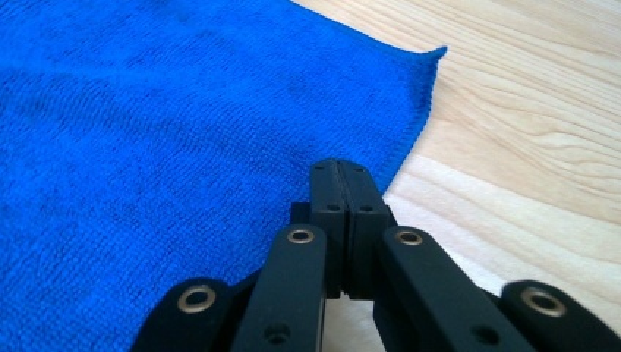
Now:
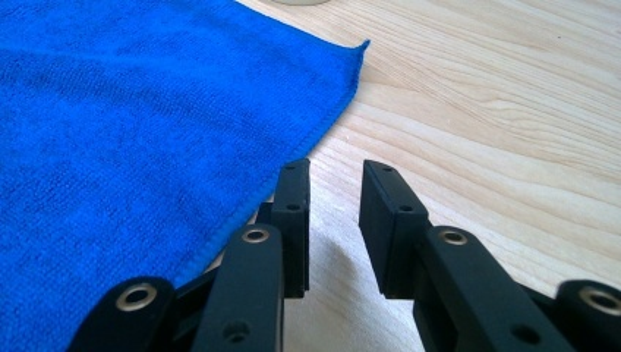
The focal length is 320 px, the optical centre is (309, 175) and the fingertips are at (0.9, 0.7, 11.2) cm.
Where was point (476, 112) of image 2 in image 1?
[527, 151]
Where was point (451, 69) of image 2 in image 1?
[494, 88]
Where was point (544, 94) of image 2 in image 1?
[615, 123]
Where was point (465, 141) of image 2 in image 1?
[512, 196]
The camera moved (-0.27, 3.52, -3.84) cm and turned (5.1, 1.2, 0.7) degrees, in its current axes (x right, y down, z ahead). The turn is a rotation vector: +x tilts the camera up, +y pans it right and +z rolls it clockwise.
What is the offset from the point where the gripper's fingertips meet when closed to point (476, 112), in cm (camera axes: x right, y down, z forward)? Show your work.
Same point in image 1: (527, 151)
Lens distortion: small
Without the rotation = (527, 151) rotated by (-5.1, -1.2, -0.7) degrees = (517, 177)
Disparity in y = 177 - 112 = 65 px
Pixels from centre = 177 - 175 = 2 px
Depth = (focal length * move down - pixels from centre * move ahead) / disparity = (320 * 3.52 - 2 * (-3.84)) / 65 = (1126.4 - (-7.68)) / 65 = 1134.08 / 65 = 17.4 cm
Right of the camera = (x - centre x) * depth / focal length = (476 - 309) * 17.4 / 320 = 9.1 cm
Down from the camera = (y - centre y) * depth / focal length = (112 - 175) * 17.4 / 320 = -3.4 cm
Offset = (right, down, depth) - fingertips = (9.1, -3.4, 17.4) - (0.9, 0.7, 11.2) = (8.2, -4.1, 6.2) cm
Between the fingers? no
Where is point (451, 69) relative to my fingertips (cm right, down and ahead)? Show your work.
Same point in image 1: (494, 88)
Lens distortion: small
Without the rotation = (494, 88) rotated by (-5.1, -1.2, -0.7) degrees = (481, 117)
Disparity in y = 117 - 69 = 48 px
Pixels from centre = 117 - 175 = -58 px
Depth = (focal length * move down - pixels from centre * move ahead) / disparity = (320 * 3.52 - (-58) * (-3.84)) / 48 = (1126.4 - 222.72) / 48 = 903.68 / 48 = 18.8 cm
Right of the camera = (x - centre x) * depth / focal length = (451 - 309) * 18.8 / 320 = 8.3 cm
Down from the camera = (y - centre y) * depth / focal length = (69 - 175) * 18.8 / 320 = -6.2 cm
Offset = (right, down, depth) - fingertips = (8.3, -6.2, 18.8) - (0.9, 0.7, 11.2) = (7.4, -6.9, 7.6) cm
Between the fingers? no
